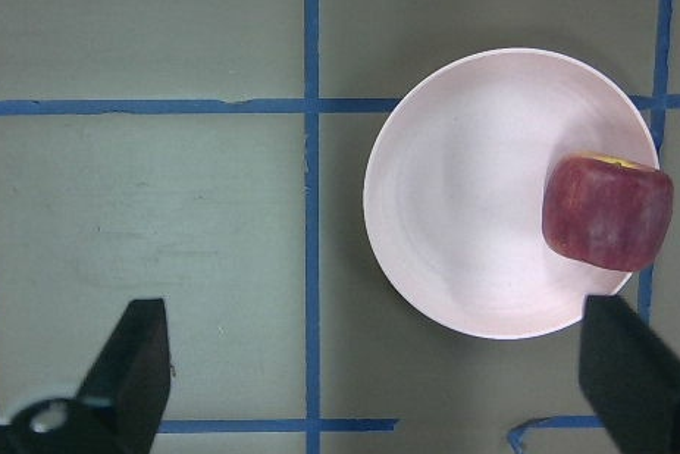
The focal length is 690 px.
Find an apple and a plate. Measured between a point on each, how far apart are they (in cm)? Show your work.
Apple: pixel (607, 203), depth ~ 40.6 cm
Plate: pixel (466, 152), depth ~ 46.9 cm
Offset across the image ~ 7.6 cm
Depth offset = 46.9 - 40.6 = 6.3 cm
Total distance = sqrt(offset across the image**2 + depth offset**2) = sqrt(7.6**2 + 6.3**2) = 9.9 cm
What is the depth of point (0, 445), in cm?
9.6
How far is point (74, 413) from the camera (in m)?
0.10
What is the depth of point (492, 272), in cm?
48.2
